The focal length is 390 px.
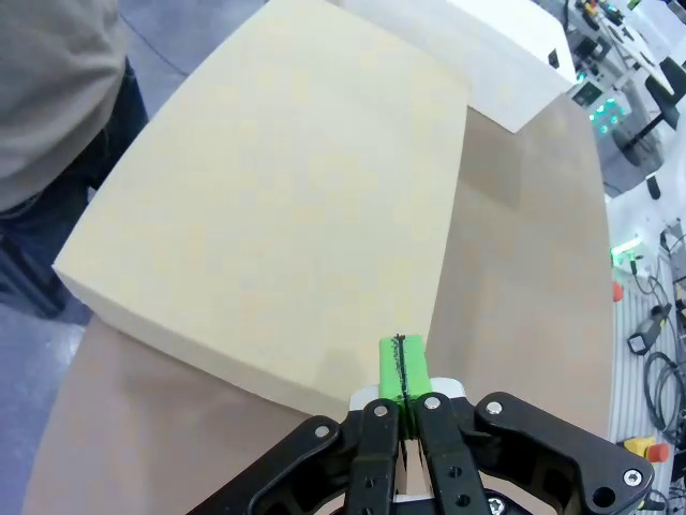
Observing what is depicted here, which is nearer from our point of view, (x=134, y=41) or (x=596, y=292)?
(x=596, y=292)

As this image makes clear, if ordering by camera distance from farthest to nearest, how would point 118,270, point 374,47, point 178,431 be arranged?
1. point 374,47
2. point 178,431
3. point 118,270

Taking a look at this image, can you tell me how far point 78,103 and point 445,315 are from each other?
19.10 inches

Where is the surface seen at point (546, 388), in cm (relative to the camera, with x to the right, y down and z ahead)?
(23.3, 14.5, 39.6)

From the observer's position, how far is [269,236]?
219 mm

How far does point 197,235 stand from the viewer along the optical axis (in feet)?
0.67

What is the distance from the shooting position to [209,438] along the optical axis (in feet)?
0.91

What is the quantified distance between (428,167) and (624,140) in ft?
10.88

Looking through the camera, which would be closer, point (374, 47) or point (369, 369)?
point (369, 369)

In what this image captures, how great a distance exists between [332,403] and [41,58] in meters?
0.41

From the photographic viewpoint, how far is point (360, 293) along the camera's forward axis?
227 mm

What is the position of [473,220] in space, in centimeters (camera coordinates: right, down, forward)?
(15.4, -5.3, 45.3)

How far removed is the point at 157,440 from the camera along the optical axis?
10.26 inches

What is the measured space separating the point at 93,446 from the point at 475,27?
0.61m

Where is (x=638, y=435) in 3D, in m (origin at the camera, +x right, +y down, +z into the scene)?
(0.608, 0.355, 0.588)

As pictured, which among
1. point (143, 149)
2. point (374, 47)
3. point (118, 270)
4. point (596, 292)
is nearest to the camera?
point (118, 270)

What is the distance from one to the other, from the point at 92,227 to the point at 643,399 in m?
0.95

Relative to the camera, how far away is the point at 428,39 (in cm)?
46.1

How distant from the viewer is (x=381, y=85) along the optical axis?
1.001 ft

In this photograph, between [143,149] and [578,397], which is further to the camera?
[578,397]

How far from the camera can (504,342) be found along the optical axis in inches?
15.74

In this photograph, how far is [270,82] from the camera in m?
0.26

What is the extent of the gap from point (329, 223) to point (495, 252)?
0.927ft
